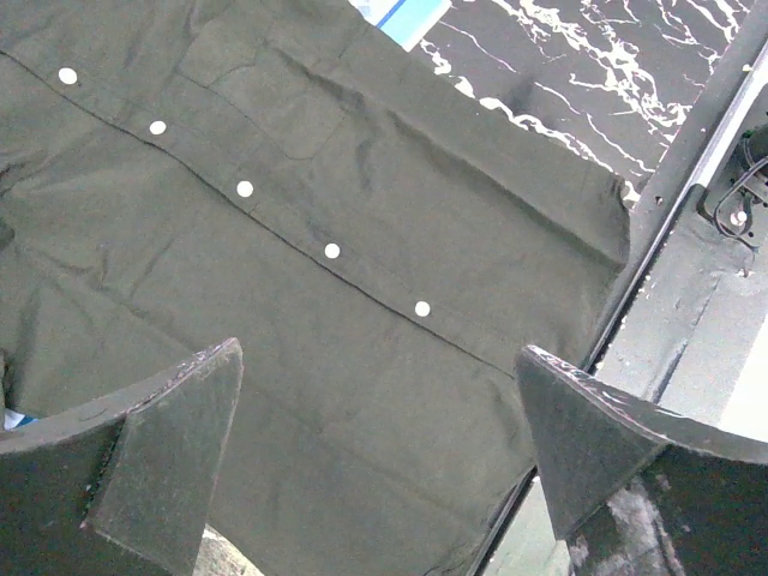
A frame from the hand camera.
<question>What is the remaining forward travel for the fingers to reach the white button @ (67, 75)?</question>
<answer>28.9 cm</answer>
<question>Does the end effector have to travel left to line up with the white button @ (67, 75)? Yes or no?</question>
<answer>yes</answer>
